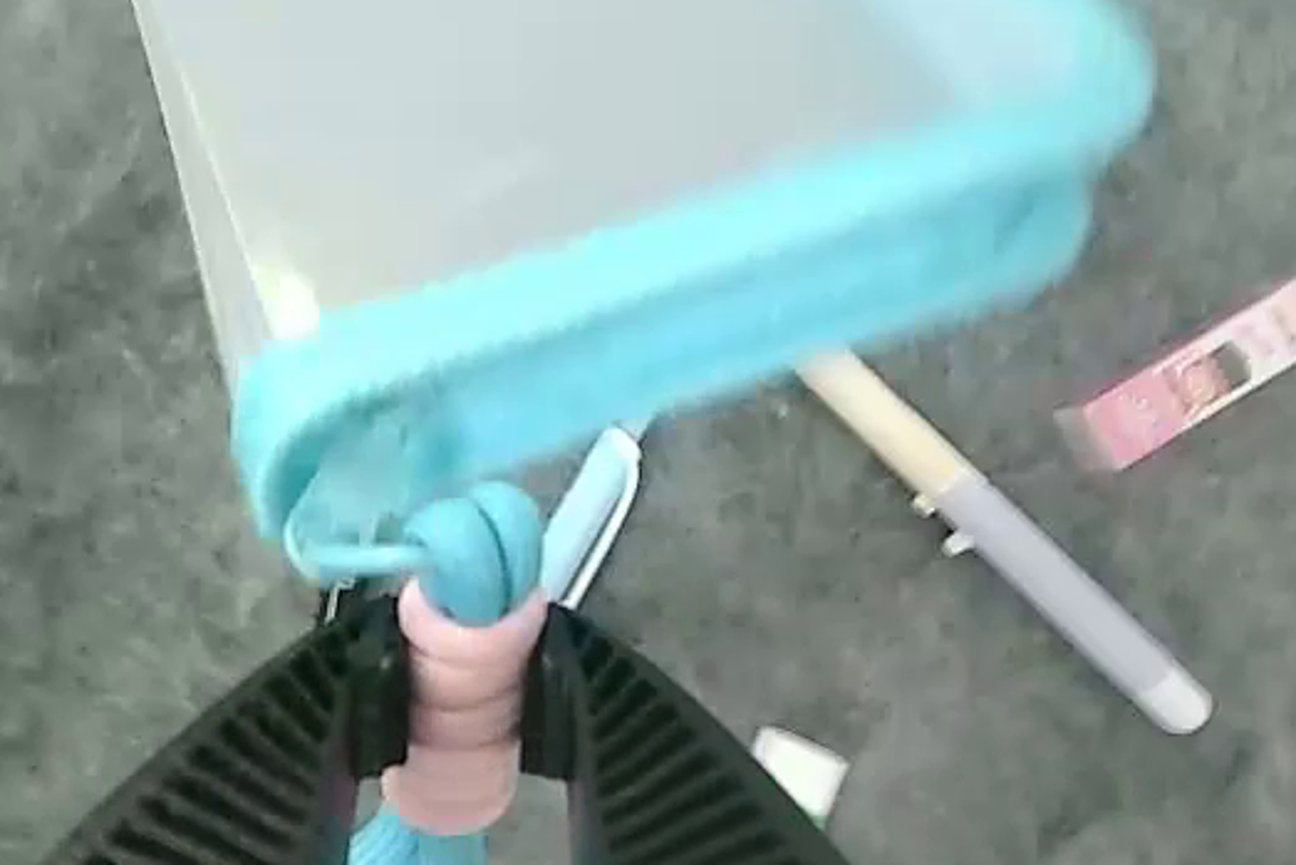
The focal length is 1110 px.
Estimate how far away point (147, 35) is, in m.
0.252
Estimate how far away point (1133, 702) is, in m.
0.258
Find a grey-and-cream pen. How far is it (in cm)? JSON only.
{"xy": [1002, 546], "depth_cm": 25.1}
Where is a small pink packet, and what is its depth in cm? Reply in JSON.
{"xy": [1188, 373], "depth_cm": 24.9}
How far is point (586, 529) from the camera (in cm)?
24.9
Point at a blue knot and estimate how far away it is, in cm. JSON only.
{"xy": [467, 546], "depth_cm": 11.6}
